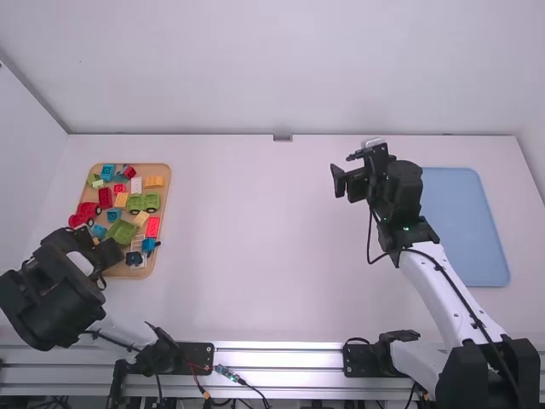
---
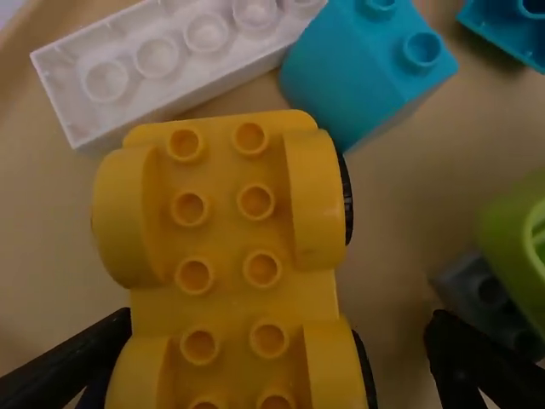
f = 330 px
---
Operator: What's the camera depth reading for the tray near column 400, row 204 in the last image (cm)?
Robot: 10.5
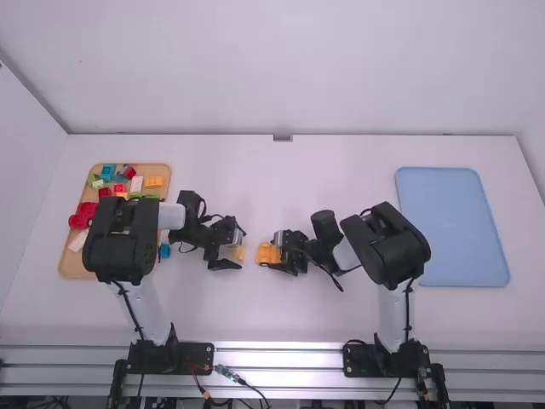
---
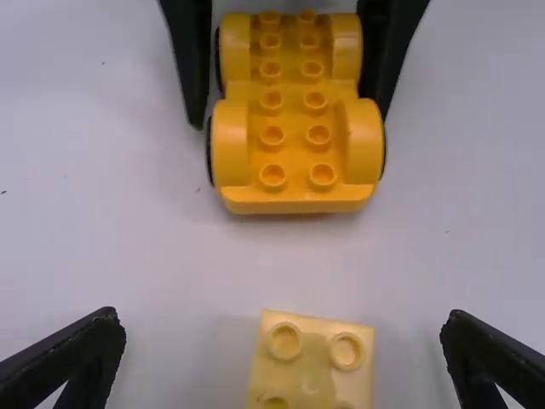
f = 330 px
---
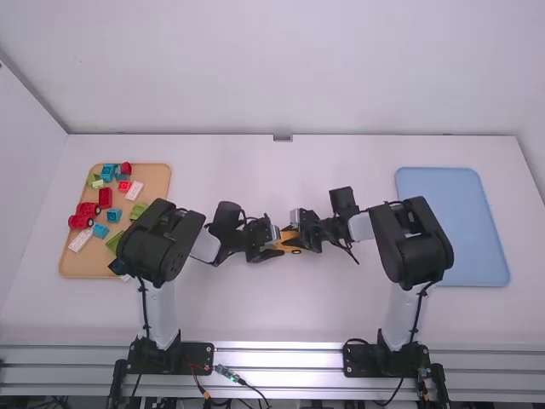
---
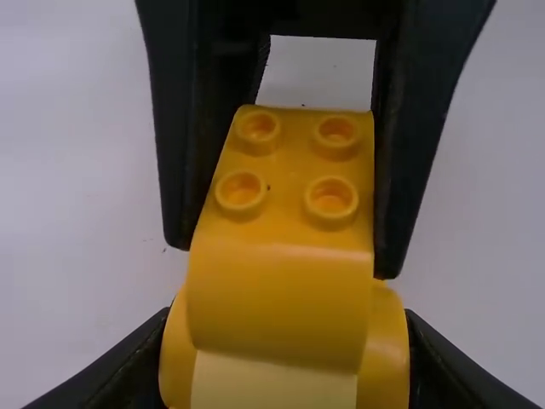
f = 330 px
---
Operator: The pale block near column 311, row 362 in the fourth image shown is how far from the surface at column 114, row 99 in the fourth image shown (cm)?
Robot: 14.0
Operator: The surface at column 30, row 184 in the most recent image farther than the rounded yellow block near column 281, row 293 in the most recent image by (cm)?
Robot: 8.6
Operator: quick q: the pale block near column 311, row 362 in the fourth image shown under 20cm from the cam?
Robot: yes
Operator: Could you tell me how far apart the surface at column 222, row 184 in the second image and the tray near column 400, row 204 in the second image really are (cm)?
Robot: 6.0
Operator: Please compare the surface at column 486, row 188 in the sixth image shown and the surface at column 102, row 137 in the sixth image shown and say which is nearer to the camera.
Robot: surface at column 486, row 188 in the sixth image shown
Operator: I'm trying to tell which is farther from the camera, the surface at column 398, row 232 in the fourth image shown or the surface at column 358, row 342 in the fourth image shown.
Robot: surface at column 398, row 232 in the fourth image shown
